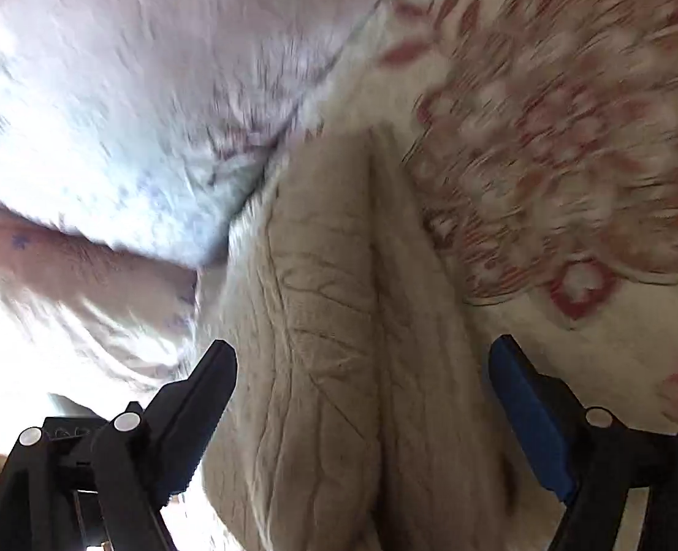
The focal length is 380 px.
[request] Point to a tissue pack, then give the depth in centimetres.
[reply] not in view
[request] Would you say the bedspread at (640, 151) sits under 20 centimetres away from the camera?
[reply] yes
[request] I'd like the distance from the camera to point (622, 439).
[reply] 6.1 centimetres
[request] Which object has the greater depth, point (642, 398) or point (123, 404)?
[reply] point (123, 404)
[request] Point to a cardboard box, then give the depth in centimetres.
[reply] can't see any cardboard box
